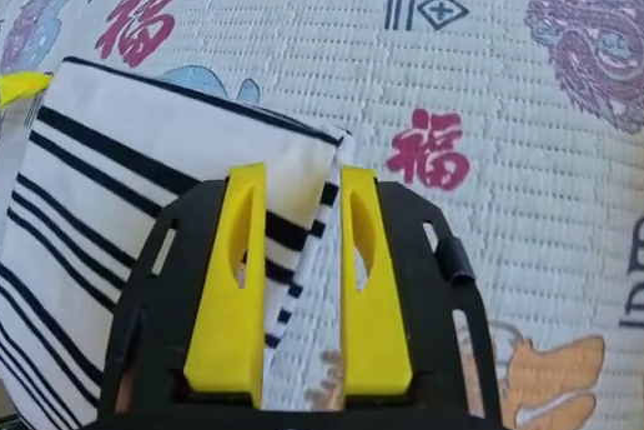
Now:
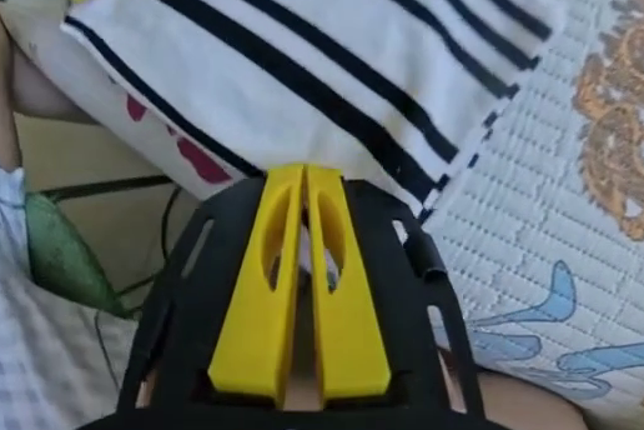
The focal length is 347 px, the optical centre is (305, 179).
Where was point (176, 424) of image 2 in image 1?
on the gripper
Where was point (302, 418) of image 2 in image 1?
on the gripper
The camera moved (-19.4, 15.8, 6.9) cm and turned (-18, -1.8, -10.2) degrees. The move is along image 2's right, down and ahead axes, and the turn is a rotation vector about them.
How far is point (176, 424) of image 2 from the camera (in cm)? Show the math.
Same point in image 1: it moves with the camera, so can't triangulate
Depth ≈ 4.6 cm
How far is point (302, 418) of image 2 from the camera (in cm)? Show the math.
Same point in image 1: it moves with the camera, so can't triangulate
Depth ≈ 4.8 cm
